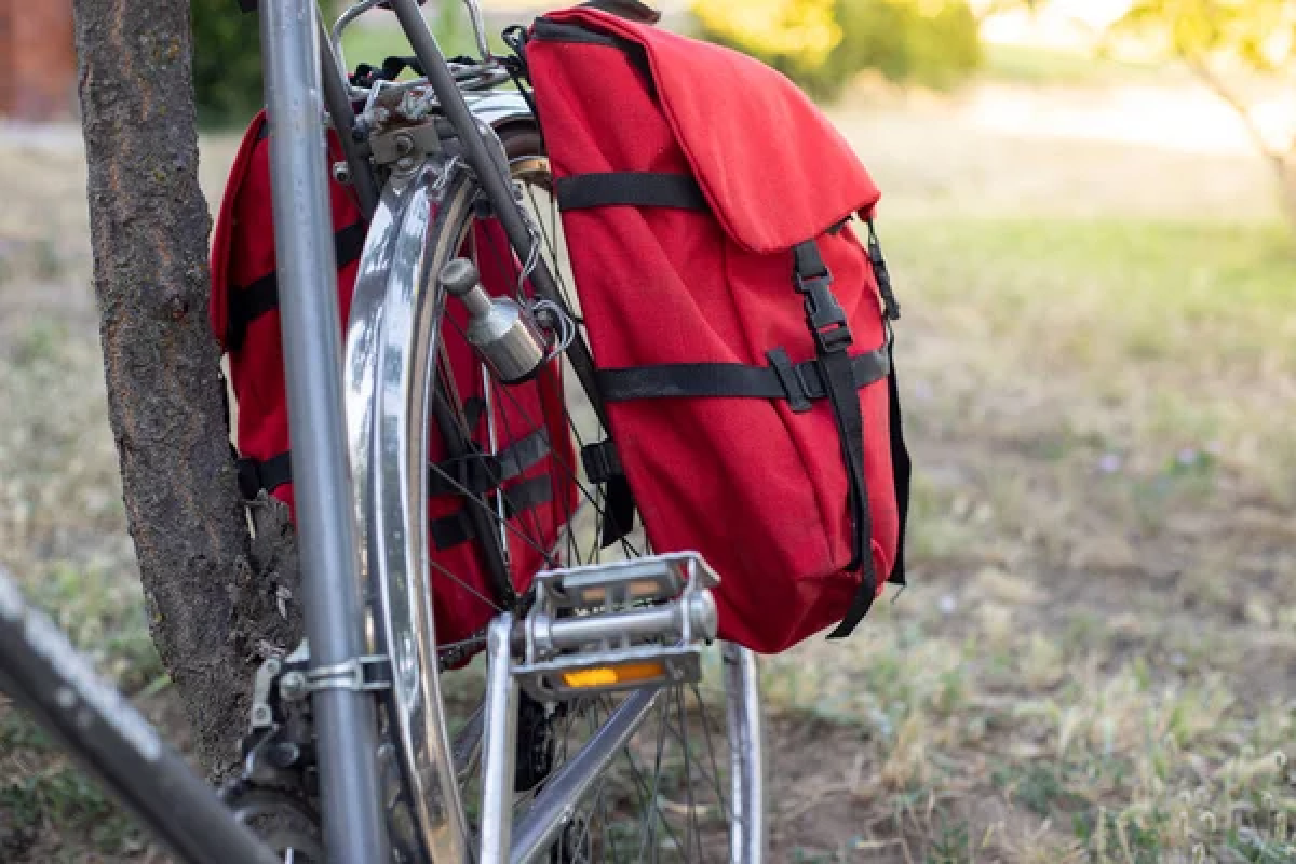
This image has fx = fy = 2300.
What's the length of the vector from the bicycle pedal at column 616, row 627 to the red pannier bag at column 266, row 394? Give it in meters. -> Roughly 0.33 m
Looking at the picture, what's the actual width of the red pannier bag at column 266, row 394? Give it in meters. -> Roughly 0.28 m
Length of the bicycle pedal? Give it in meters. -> Roughly 0.10 m
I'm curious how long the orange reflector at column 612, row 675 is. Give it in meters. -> Roughly 0.05 m
